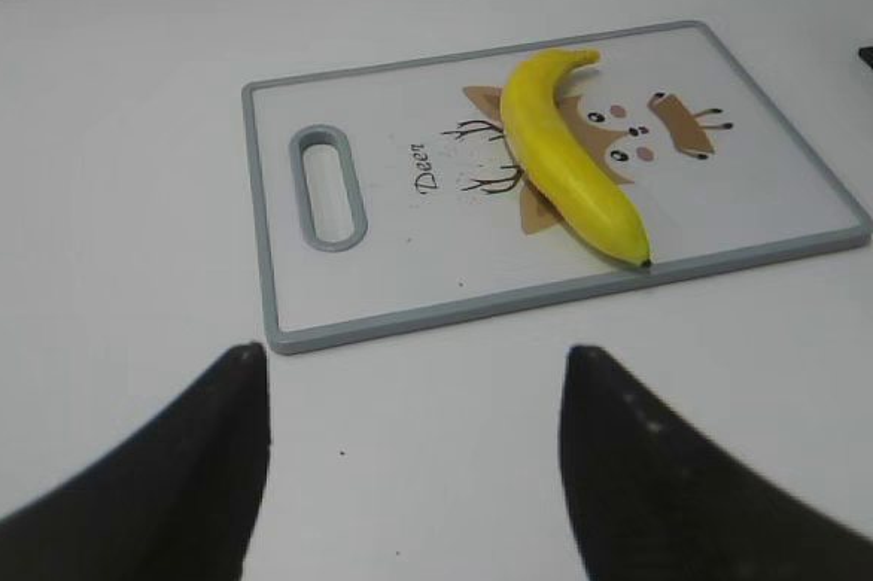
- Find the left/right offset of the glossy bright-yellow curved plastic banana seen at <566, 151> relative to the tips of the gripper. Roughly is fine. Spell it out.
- right by ten centimetres
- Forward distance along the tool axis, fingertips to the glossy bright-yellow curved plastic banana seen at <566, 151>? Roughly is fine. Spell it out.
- thirty-two centimetres
